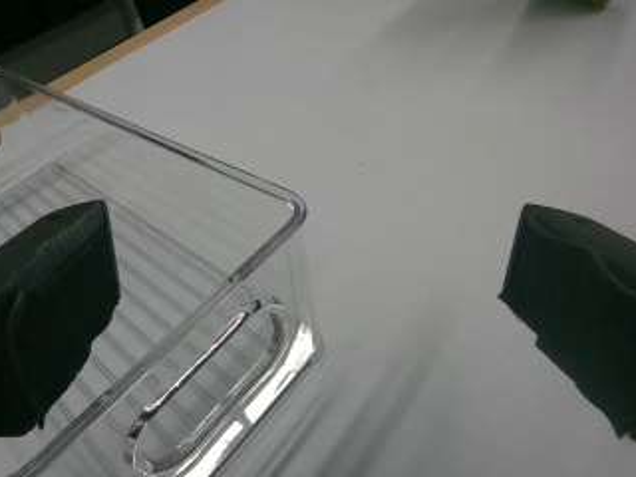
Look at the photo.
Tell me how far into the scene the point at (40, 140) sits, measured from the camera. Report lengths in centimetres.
about 32.2 cm
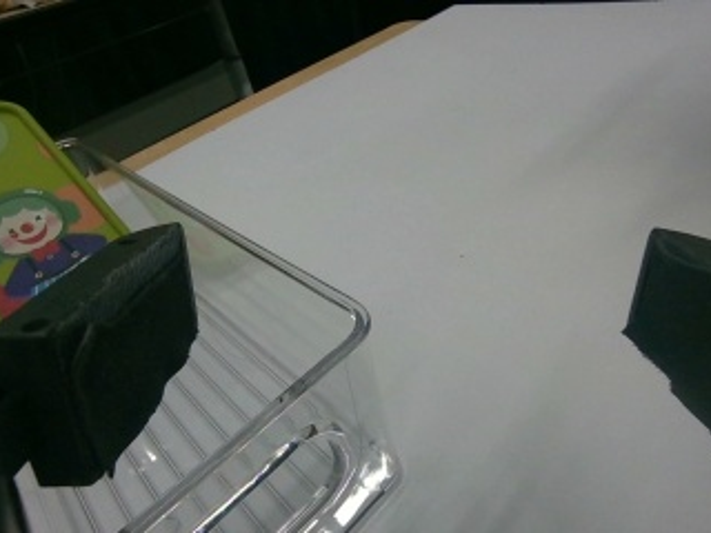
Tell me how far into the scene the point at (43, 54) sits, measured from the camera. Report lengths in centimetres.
about 156.4 cm
